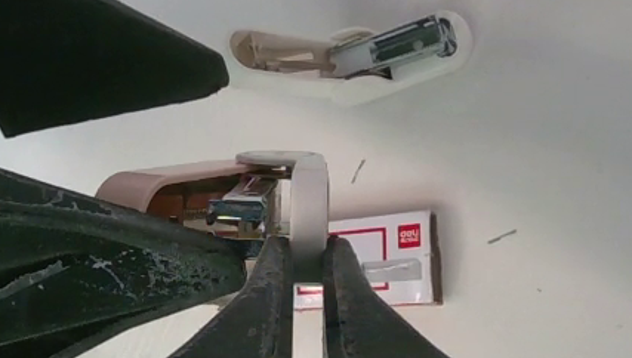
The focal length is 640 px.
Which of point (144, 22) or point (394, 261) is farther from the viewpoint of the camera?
point (394, 261)

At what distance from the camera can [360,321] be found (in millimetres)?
93

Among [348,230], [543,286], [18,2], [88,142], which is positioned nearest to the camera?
[18,2]

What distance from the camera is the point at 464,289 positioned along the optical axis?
0.865 ft

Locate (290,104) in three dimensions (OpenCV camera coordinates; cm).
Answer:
(-1.3, -3.7, 31.9)

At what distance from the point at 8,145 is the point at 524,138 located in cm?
32.0

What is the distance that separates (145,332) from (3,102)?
16.5cm

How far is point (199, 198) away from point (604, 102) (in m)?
0.17

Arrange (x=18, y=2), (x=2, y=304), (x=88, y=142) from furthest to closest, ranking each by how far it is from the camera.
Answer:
(x=88, y=142) > (x=18, y=2) > (x=2, y=304)

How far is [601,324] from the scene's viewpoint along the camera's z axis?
238mm

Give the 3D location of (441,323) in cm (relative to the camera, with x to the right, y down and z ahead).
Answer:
(5.2, 6.0, 26.5)

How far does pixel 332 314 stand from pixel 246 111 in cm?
24.2

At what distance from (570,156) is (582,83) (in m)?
0.03

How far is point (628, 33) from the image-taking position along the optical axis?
0.829ft

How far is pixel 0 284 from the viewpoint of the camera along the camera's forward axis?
0.13 metres

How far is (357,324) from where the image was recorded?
0.303 feet

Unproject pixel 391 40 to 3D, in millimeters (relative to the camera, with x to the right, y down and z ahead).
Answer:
(34, -62, 283)

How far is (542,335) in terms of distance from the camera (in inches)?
9.71

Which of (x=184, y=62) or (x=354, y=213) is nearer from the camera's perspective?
(x=184, y=62)

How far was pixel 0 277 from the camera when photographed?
12.6 centimetres

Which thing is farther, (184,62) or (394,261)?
(394,261)

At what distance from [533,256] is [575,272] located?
0.054 feet

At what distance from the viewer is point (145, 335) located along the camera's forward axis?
1.088 ft
